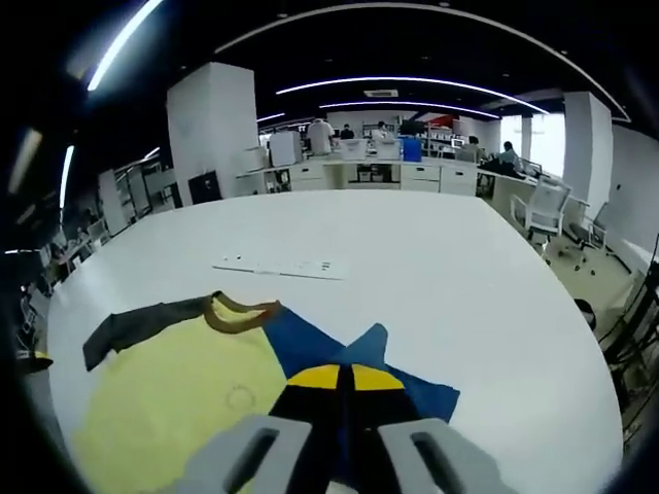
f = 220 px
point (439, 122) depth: 4552 millimeters
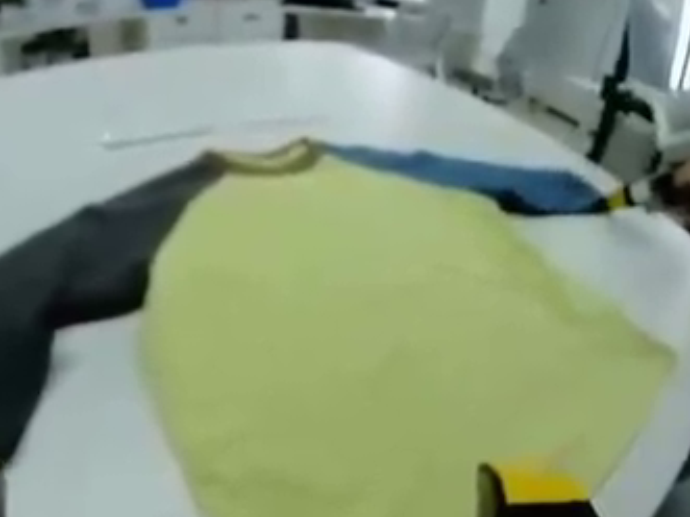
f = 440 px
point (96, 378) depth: 212 millimeters
